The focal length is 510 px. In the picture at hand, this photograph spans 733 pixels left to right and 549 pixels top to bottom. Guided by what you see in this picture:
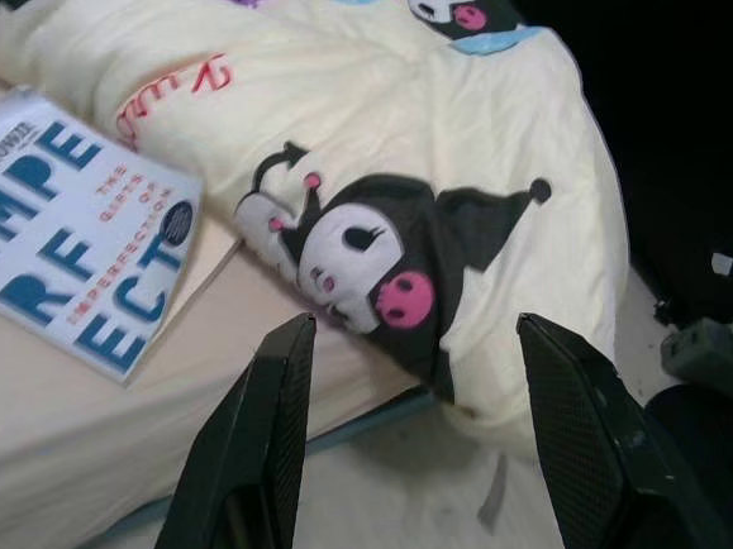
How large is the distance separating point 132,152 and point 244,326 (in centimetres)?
15.9

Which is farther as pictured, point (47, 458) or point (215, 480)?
point (47, 458)

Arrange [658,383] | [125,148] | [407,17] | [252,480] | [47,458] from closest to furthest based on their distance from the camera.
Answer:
[252,480], [47,458], [125,148], [407,17], [658,383]

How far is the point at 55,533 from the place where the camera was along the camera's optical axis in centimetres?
40.3

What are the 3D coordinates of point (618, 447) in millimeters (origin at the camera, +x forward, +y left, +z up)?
(71, -35, -24)

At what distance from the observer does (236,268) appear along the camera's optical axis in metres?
0.400

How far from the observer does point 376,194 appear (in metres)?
0.343

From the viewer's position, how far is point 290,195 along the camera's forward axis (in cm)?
34.6

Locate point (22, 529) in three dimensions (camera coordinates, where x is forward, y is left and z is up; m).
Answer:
(0.373, 0.246, -0.182)

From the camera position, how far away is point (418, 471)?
80.4 centimetres

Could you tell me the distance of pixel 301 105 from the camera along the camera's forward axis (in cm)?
36.6

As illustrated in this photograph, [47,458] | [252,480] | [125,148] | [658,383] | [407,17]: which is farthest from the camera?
[658,383]

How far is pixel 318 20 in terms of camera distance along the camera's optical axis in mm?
535

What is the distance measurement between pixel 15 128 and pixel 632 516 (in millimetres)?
447

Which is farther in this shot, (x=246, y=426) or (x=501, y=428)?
(x=501, y=428)

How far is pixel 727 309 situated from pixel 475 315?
876 millimetres

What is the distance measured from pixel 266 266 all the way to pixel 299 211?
78 mm

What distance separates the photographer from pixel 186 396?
0.352m

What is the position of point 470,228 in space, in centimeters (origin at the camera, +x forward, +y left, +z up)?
(35.0, -7.0, 3.1)

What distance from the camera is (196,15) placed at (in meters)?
0.386

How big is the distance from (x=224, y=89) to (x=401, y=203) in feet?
0.496

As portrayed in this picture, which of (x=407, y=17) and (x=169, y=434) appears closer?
(x=169, y=434)
